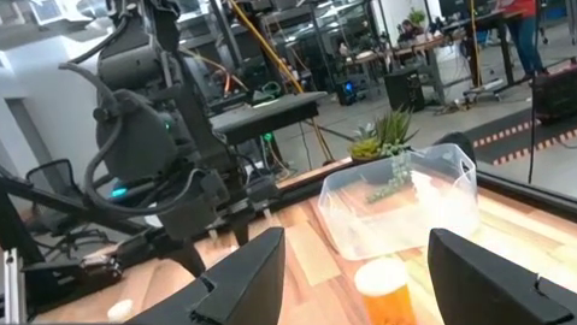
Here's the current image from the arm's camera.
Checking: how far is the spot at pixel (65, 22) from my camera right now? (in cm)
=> approximately 476.1 cm
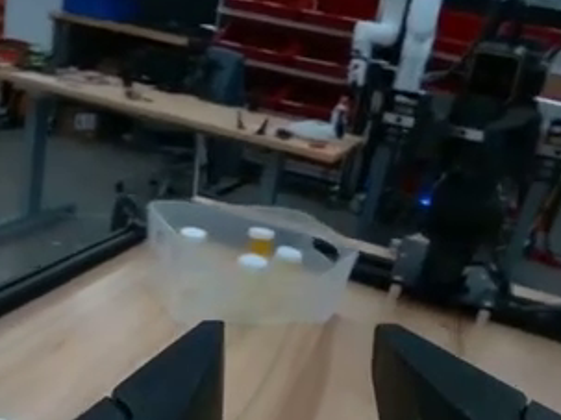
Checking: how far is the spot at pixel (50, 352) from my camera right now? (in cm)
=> approximately 45.8 cm
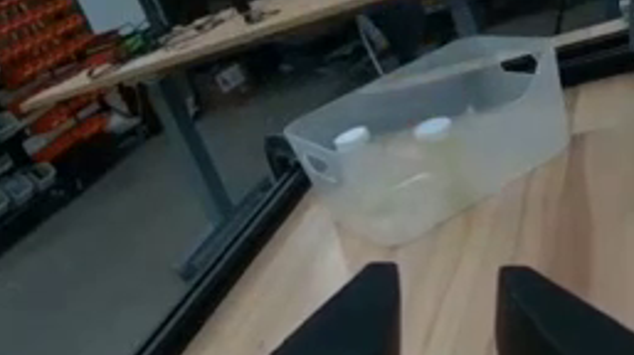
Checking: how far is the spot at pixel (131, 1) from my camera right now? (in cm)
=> approximately 557.7 cm
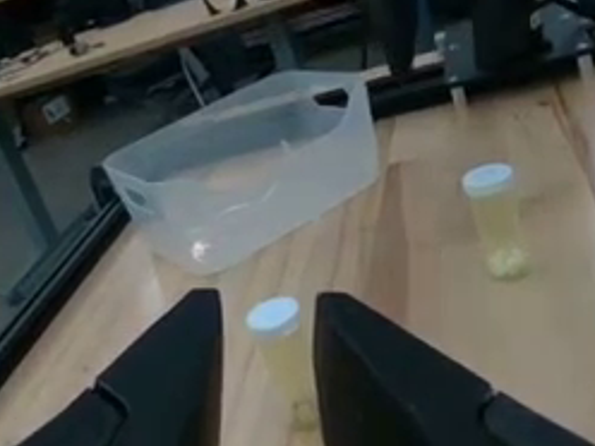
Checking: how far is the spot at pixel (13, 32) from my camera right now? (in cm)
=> approximately 432.0 cm
